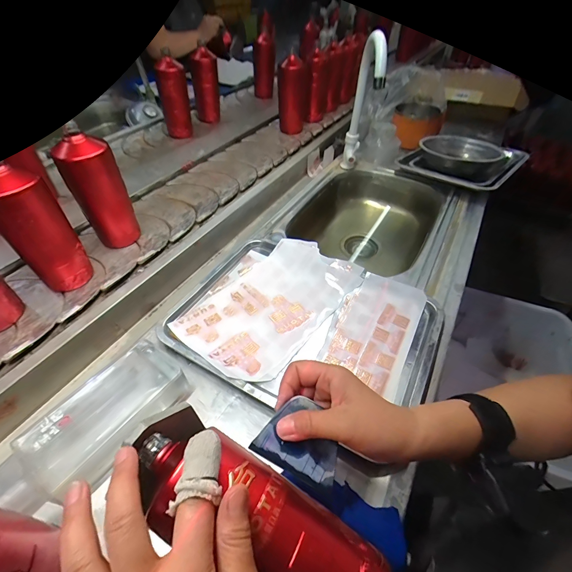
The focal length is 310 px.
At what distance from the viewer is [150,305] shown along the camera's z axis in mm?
543

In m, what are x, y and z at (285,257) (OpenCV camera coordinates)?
(0.000, -0.054, 0.584)

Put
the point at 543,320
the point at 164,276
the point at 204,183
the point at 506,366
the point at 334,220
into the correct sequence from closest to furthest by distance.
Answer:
1. the point at 164,276
2. the point at 204,183
3. the point at 334,220
4. the point at 543,320
5. the point at 506,366

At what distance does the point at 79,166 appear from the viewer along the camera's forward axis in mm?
478

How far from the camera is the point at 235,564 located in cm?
18.4

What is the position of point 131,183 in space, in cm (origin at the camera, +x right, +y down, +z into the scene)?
(-37.6, -25.0, 74.4)

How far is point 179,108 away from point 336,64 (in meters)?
0.554

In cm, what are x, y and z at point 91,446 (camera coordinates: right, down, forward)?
(-21.3, 17.6, 33.6)

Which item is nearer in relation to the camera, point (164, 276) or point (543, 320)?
point (164, 276)

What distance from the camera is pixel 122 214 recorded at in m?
0.572

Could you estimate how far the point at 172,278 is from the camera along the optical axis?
587mm

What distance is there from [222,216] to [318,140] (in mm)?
452

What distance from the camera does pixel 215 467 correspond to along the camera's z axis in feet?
0.720

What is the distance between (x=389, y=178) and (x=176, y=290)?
2.191ft

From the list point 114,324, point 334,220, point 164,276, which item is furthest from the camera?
point 334,220

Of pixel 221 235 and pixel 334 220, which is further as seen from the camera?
pixel 334 220

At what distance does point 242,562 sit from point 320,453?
0.100 m

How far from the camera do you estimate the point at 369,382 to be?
0.423m

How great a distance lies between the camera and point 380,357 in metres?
0.447

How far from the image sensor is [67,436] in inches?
13.38

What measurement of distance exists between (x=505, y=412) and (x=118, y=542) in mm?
330

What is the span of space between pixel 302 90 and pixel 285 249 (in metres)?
0.629
